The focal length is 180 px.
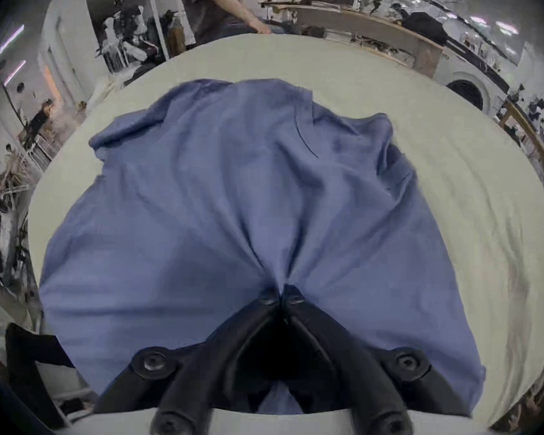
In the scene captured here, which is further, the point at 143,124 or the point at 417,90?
the point at 417,90

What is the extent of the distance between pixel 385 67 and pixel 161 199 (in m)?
0.663

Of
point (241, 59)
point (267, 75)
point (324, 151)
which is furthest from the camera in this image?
point (241, 59)

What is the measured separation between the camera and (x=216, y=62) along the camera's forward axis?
1.016 feet

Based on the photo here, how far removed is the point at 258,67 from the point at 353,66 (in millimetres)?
243

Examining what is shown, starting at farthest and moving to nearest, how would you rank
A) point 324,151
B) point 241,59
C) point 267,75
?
point 241,59, point 267,75, point 324,151

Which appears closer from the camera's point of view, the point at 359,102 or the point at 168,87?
the point at 359,102

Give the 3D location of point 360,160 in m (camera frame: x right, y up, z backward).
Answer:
(0.101, 0.064, -0.185)

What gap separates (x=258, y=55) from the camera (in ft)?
1.071

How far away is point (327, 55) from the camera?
0.346 metres

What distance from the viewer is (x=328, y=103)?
0.208 meters

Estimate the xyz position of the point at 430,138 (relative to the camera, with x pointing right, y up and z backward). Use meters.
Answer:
(0.238, 0.115, -0.186)

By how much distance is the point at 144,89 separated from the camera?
0.276 m

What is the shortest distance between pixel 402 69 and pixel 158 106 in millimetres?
754

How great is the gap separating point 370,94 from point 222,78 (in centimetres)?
26.1

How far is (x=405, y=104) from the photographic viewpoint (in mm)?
229

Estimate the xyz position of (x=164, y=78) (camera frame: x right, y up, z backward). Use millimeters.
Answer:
(-251, 311, -288)

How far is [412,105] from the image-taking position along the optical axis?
0.758 ft

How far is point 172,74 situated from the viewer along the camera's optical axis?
0.296 m

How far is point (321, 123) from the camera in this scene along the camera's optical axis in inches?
8.10

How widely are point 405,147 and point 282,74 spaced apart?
0.235 metres

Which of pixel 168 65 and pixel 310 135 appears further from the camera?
pixel 168 65

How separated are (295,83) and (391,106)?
0.163 metres
